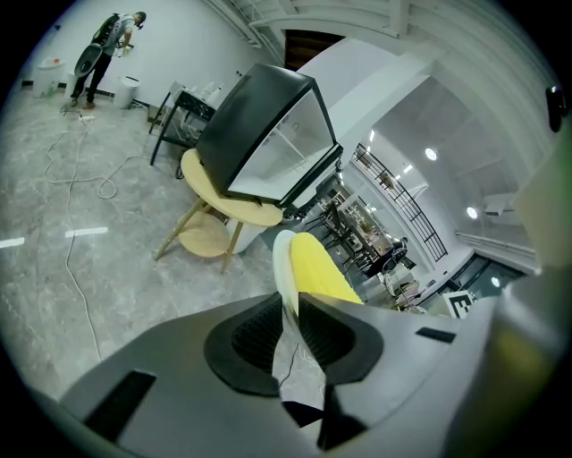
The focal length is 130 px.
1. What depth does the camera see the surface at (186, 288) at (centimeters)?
74 cm.
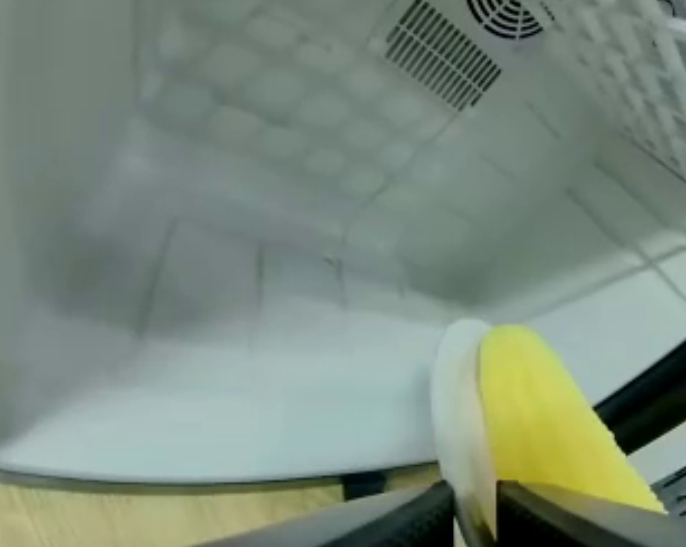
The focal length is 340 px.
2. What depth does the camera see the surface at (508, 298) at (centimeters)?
32 cm.
